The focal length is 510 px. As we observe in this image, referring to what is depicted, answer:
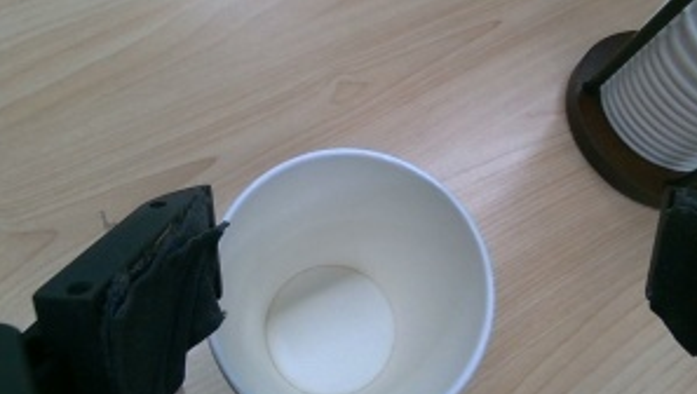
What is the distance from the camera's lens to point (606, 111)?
0.251 meters

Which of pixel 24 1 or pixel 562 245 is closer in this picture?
pixel 562 245

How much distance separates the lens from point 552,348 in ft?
0.715

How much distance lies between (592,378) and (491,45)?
0.179m

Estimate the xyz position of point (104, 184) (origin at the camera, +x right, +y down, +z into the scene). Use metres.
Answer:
(-0.106, -0.006, 0.229)

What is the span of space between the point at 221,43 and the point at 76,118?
7.7 centimetres

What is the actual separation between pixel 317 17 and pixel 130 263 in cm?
23.1

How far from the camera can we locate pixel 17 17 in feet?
0.846

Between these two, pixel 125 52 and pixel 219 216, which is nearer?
pixel 219 216

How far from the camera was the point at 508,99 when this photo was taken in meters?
0.267

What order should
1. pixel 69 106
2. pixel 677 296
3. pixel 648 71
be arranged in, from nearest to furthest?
pixel 677 296, pixel 648 71, pixel 69 106

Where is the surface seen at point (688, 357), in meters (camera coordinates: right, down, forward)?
(0.156, 0.074, 0.221)

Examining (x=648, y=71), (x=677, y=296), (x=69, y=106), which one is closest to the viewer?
(x=677, y=296)

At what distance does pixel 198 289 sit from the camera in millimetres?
86

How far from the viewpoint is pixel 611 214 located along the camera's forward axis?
0.808 ft

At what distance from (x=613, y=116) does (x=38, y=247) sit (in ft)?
0.881

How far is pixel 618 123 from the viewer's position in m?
0.245

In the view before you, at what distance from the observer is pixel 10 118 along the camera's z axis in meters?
0.237

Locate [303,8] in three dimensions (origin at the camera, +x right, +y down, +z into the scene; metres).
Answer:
(-0.024, -0.102, 0.278)

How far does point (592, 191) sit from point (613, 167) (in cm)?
1.5

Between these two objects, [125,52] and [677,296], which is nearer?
[677,296]

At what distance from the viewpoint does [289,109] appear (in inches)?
9.94

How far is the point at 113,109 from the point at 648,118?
0.818 feet
